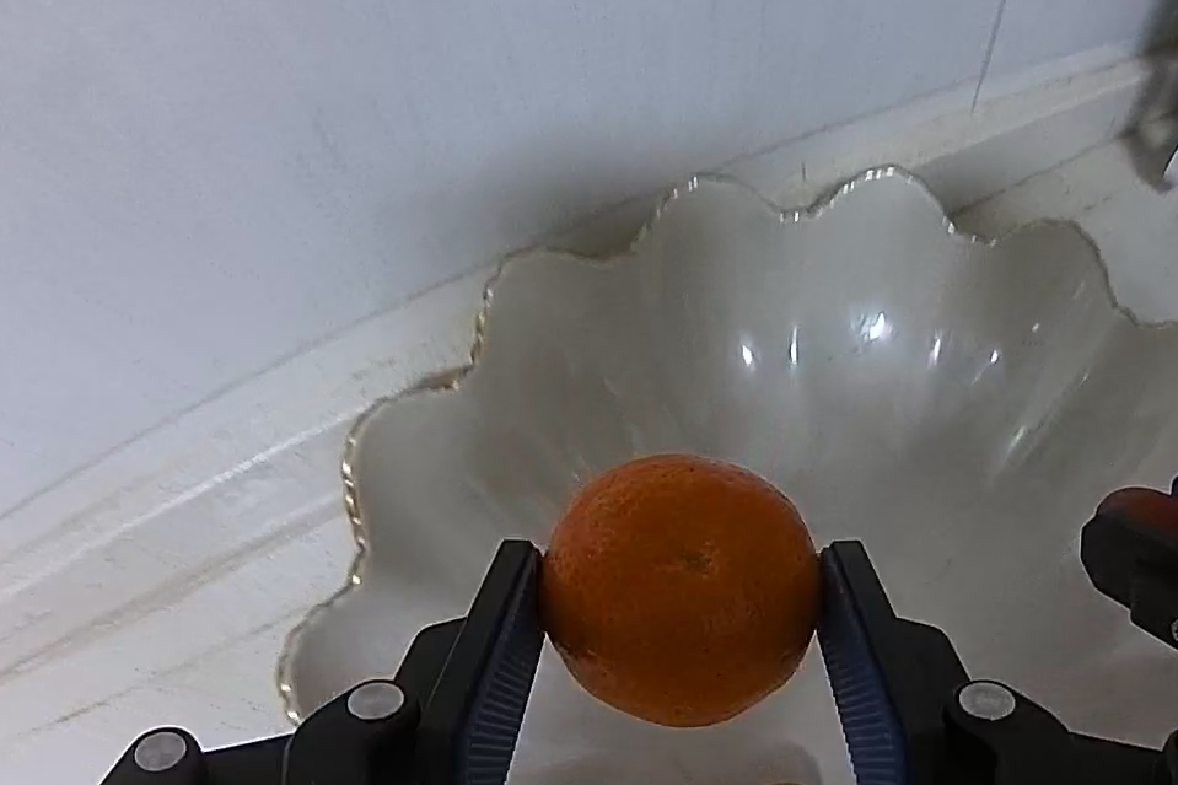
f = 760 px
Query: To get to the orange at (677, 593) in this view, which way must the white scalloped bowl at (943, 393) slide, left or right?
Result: left
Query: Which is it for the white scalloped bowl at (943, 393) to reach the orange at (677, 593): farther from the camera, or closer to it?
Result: closer
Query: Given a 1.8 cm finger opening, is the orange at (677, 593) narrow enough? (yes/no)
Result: no
